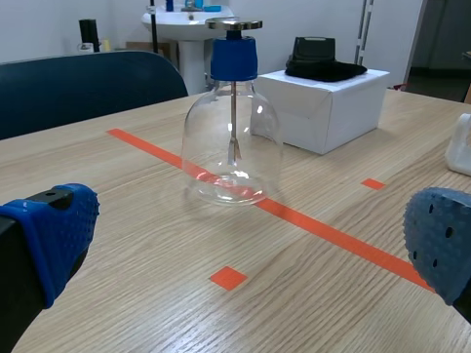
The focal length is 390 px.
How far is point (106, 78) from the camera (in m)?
0.627
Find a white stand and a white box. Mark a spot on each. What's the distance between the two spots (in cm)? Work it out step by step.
White stand: pixel (192, 49), depth ≈ 226.1 cm
White box: pixel (322, 116), depth ≈ 43.8 cm
Difference across the image ≈ 86.7 cm
Depth difference = 226.1 - 43.8 = 182.3 cm
Straight-line distance = √(difference across the image² + depth difference²) = √(86.7² + 182.3²) = 201.9 cm
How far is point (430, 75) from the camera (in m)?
4.109
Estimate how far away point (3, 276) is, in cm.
7.7
